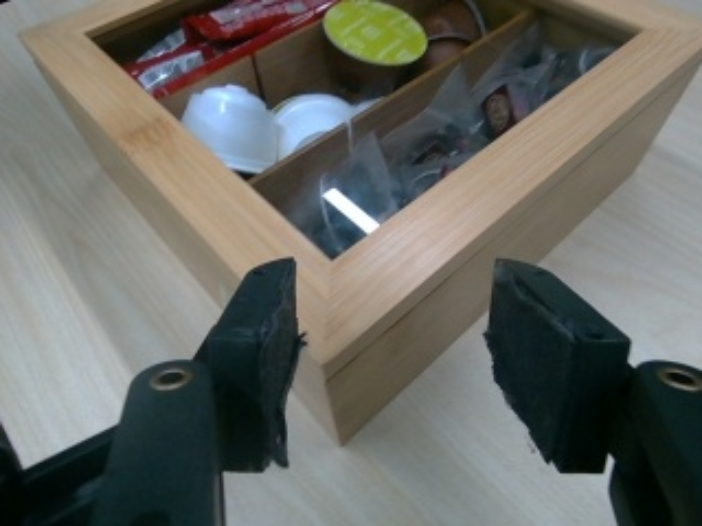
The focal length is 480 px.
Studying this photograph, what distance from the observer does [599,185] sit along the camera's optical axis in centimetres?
23.3

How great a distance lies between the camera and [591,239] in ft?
0.821

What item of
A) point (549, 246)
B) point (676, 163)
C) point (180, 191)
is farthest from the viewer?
point (676, 163)

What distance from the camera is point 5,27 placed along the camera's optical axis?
40.2cm

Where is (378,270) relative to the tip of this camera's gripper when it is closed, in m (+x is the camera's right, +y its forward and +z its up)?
(-0.001, 0.028, 0.004)

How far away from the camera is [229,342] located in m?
0.070

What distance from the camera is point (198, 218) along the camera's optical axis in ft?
0.508

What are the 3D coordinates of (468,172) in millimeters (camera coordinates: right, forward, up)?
(40, 162, 31)

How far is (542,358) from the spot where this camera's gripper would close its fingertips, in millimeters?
44

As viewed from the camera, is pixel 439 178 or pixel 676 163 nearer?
pixel 439 178

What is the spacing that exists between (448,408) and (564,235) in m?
0.111

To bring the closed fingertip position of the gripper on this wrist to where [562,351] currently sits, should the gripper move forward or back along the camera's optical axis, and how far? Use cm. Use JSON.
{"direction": "back", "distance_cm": 4.3}

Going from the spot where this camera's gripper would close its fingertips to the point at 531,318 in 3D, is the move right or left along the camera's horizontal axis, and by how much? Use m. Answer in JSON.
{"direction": "right", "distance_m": 0.021}

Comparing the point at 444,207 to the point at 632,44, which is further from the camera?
the point at 632,44

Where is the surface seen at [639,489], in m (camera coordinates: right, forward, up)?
(0.038, 0.063, -0.030)

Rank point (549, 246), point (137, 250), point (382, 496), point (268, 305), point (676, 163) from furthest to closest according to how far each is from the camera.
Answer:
point (676, 163) > point (137, 250) > point (549, 246) > point (382, 496) > point (268, 305)

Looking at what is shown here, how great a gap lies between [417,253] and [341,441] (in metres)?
0.090

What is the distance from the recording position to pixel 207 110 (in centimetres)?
20.3

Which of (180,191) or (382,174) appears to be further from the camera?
(382,174)

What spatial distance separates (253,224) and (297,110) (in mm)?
96

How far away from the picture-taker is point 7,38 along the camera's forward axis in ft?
1.282

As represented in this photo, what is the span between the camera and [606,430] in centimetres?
7.1

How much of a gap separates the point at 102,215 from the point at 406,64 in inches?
7.46

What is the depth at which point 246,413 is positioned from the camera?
7.2cm

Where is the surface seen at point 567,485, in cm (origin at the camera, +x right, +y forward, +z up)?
(8.4, 18.4, -8.7)

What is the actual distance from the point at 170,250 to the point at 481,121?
0.173m
